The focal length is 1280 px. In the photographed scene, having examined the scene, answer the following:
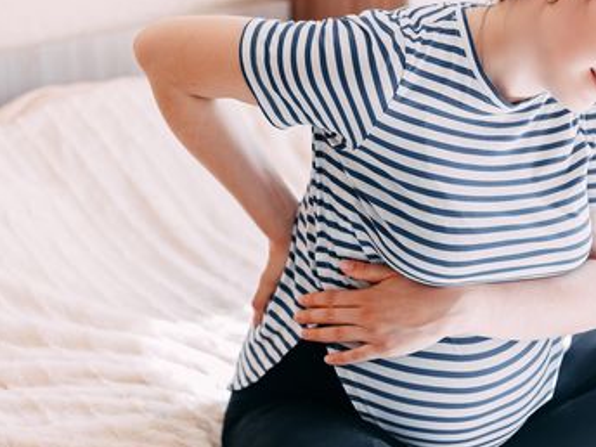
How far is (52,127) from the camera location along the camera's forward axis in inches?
79.0

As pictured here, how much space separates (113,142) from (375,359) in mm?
874

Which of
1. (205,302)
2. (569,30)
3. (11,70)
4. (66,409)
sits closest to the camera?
(569,30)

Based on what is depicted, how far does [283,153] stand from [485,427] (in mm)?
857

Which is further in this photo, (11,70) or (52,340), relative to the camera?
(11,70)

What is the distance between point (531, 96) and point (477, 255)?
157 millimetres

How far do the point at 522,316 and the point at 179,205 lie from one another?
32.8 inches

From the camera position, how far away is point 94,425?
1.44 metres

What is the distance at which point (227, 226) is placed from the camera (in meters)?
1.94

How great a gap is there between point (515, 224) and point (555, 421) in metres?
0.26

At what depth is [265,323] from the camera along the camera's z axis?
52.1 inches

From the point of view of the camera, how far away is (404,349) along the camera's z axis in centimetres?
122

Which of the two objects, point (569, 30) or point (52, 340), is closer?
point (569, 30)

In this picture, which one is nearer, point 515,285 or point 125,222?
point 515,285

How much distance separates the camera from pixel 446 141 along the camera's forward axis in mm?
1166

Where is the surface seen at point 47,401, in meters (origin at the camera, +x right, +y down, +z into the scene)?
(-0.29, 0.20, 1.49)

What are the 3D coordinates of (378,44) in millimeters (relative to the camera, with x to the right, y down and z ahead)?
(73, -163, 1162)

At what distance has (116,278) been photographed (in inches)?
71.1

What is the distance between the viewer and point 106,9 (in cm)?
226

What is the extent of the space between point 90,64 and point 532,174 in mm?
1223

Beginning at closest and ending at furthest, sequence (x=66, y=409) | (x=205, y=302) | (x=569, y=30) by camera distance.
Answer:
(x=569, y=30) < (x=66, y=409) < (x=205, y=302)

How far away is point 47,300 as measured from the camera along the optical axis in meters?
1.70

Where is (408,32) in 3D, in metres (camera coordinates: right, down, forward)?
(0.10, -0.18, 1.18)
